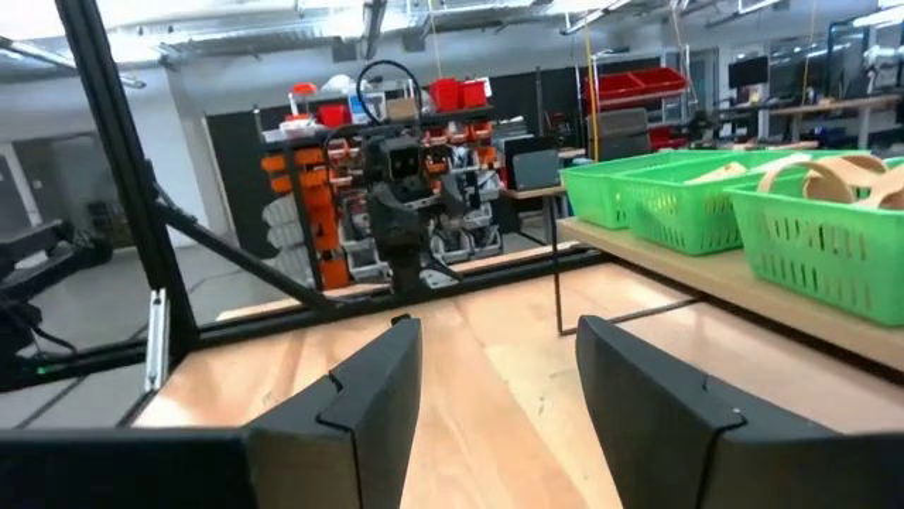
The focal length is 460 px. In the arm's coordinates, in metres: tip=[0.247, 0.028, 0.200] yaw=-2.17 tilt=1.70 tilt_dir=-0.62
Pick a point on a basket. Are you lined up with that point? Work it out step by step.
Basket: pixel (824, 248)
Going straight down, the gripper lands: below the image
Gap right in the image ~ 0.170 m
Gap up in the image ~ 0.118 m
Image right, in the arm's axes = (cos(yaw), sin(yaw)) = (cos(-2.17), sin(-2.17)) = (-0.564, -0.826)
Image up, in the arm's axes = (-sin(yaw), cos(yaw)) = (0.826, -0.564)
Move = gap right * image right + gap up * image up = 0.170 * (-0.564, -0.826) + 0.118 * (0.826, -0.564) = (0.002, -0.207) m
Goal = tip + move = (0.247, 0.028) + (0.002, -0.207) = (0.249, -0.179) m
Length of the move = sqrt(0.002**2 + (-0.207)**2) = 0.207 m
Lined up (within 0.02 m)? 0.207 >= 0.02, so no
